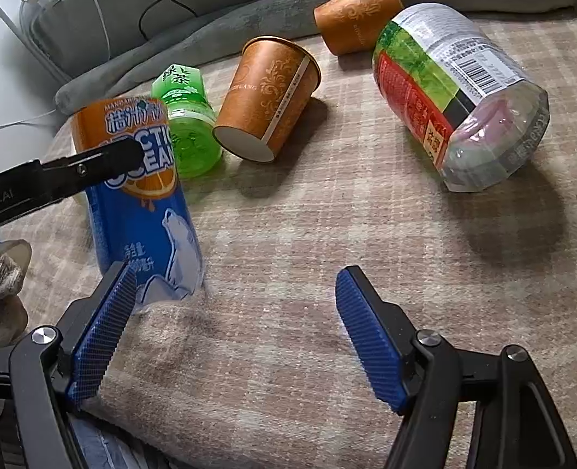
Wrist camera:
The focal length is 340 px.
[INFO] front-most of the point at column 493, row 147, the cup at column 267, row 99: point at column 493, row 147
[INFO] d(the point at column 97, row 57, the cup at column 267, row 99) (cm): 43.6
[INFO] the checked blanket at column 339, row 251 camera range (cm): 19.8
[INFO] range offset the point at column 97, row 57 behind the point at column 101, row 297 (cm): 36.3
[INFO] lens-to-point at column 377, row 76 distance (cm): 19.1
